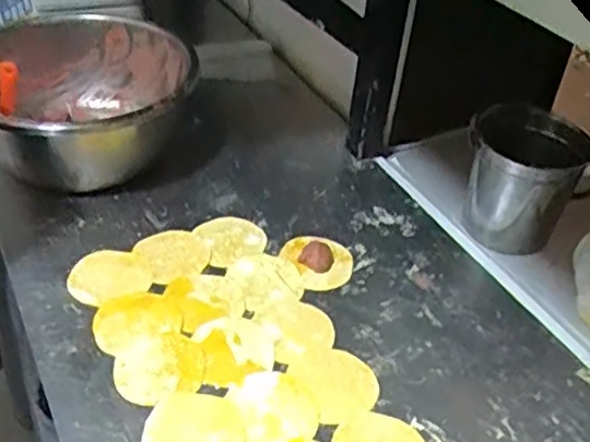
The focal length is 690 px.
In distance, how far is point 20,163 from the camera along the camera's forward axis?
80.0 centimetres

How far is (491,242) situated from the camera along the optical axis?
0.83 metres

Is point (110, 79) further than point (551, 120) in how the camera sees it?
Yes

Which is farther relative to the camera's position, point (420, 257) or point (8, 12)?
point (8, 12)

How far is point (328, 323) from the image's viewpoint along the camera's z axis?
701mm

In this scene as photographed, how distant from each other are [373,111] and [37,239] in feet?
1.41

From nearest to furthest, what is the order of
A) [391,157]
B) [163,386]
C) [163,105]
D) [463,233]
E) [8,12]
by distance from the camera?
[163,386] < [163,105] < [463,233] < [391,157] < [8,12]

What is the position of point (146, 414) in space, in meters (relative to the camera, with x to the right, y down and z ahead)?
(-0.130, 0.170, 0.607)

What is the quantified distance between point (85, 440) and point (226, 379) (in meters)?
0.13

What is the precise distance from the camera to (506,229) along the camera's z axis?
818 millimetres

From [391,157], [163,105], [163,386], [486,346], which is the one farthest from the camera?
[391,157]

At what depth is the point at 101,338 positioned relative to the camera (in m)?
0.66

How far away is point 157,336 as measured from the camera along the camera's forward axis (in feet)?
2.21

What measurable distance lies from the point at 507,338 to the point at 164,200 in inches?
16.29

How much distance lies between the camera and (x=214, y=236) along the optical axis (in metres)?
0.78

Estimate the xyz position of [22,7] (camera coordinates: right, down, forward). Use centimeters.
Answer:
(-43.1, -33.9, 108.9)

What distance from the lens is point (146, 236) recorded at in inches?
30.64

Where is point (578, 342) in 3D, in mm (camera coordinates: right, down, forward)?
(288, 123, 708)

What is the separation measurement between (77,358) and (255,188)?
12.14 inches

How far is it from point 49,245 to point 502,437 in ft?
1.63

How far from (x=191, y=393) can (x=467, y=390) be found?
254 millimetres

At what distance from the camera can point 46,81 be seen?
3.081 feet

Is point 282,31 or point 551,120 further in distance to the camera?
point 282,31
